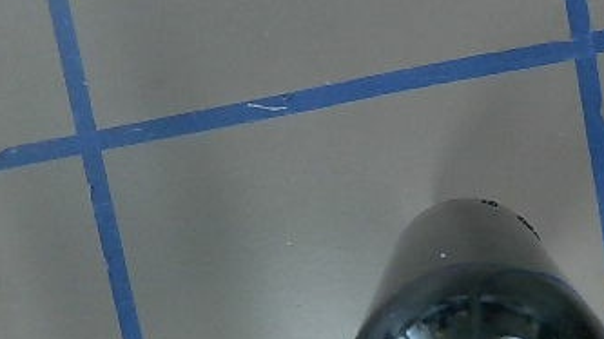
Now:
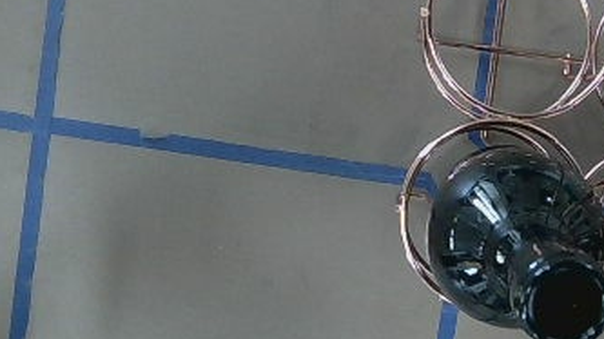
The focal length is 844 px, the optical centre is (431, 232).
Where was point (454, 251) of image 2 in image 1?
out of view
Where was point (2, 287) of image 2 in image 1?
[590, 251]
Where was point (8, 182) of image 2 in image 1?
[562, 127]
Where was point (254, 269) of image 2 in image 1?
out of view
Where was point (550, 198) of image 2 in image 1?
out of view
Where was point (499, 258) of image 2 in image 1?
out of view
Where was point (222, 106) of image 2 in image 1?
out of view
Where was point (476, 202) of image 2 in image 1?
out of view
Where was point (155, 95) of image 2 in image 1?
out of view
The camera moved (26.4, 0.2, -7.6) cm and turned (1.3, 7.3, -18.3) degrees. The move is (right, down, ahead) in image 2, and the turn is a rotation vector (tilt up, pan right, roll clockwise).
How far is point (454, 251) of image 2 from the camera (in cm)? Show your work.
Match in image 1: out of view, so can't triangulate
Estimated depth: about 32.5 cm
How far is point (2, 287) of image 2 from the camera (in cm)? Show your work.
Match in image 1: (590, 251)
Lens distortion: small
Without the rotation = (590, 251) rotated by (-1.3, -7.3, 18.3) degrees = (466, 301)
Disparity in x = 466 - 2 = 464 px
Pixels from centre = 466 - 431 = 35 px
Depth = (focal length * move right - pixels from centre * move ahead) / disparity = (844 * 26.4 - 35 * (-7.6)) / 464 = (22281.6 - (-266)) / 464 = 22547.6 / 464 = 48.6 cm
